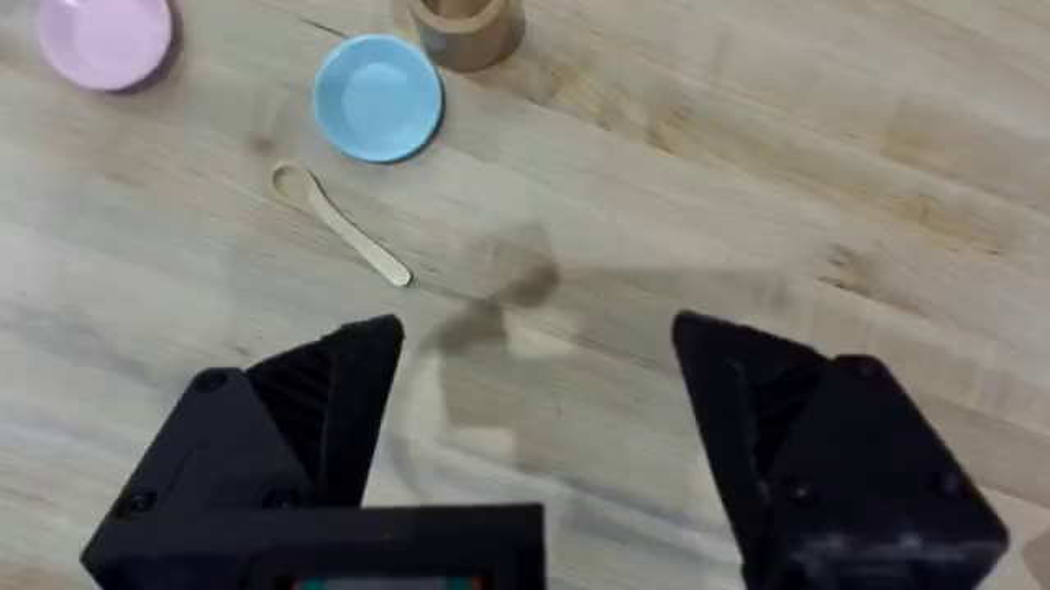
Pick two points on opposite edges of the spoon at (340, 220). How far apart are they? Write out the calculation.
Actual size ≈ 11.3 cm
Endpoints: (273, 167), (412, 277)
Size in the image = √((412 − 273)² + (277 − 167)²) = 177 px
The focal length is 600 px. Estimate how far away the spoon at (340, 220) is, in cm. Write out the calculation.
Distance from the camera = focal length × actual size ÷ size in the image = 600 × 11.3 ÷ 177 = 38.3 cm
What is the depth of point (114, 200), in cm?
37.8
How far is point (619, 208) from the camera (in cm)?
38.9
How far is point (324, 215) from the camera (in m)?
0.38
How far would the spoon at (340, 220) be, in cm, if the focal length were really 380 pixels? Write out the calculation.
Distance from the camera = focal length × actual size ÷ size in the image = 380 × 11.3 ÷ 177 = 24.3 cm
